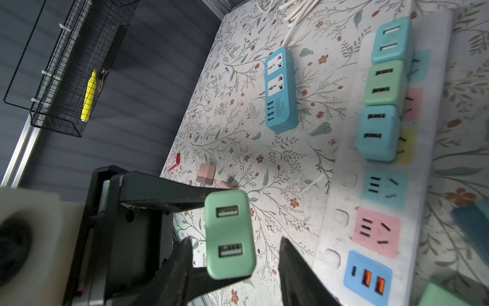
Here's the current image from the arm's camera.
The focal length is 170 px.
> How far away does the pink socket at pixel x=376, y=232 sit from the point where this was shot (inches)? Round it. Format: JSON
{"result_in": 7}
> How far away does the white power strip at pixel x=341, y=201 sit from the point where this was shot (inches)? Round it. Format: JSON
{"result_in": 8}
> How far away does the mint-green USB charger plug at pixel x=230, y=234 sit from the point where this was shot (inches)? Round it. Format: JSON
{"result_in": 4}
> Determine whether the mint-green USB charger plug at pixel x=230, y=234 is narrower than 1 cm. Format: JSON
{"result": false}
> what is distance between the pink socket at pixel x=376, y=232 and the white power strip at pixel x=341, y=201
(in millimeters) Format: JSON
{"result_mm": 38}
